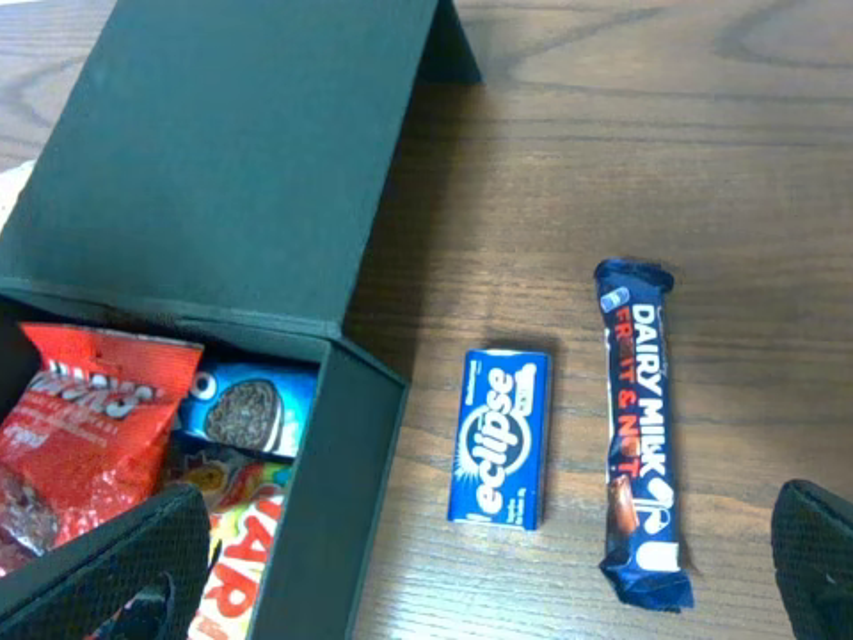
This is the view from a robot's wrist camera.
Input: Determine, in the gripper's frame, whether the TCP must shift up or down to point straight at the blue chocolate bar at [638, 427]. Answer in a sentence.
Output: In the tool frame, the vertical direction toward the blue chocolate bar at [638, 427] is down.
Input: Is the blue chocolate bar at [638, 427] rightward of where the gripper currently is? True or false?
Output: True
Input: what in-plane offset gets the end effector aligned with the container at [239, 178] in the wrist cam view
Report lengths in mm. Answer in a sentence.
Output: Move 111 millimetres left and 20 millimetres up.
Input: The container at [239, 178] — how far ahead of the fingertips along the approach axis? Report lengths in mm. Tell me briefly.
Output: Around 189 millimetres forward.
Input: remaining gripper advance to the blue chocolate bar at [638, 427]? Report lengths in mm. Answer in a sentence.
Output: The blue chocolate bar at [638, 427] is 127 millimetres ahead.
